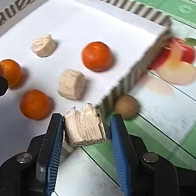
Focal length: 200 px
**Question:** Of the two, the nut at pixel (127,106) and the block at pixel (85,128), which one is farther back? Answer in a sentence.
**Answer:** Comparing the nut at pixel (127,106) with the block at pixel (85,128), the object at greater depth is the nut.

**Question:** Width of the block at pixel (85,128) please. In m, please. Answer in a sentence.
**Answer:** The real width of the block at pixel (85,128) is roughly 0.025 m.

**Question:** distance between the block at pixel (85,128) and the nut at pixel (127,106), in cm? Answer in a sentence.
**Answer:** The nut at pixel (127,106) lies at a distance from the block at pixel (85,128) of about 7.3 cm.

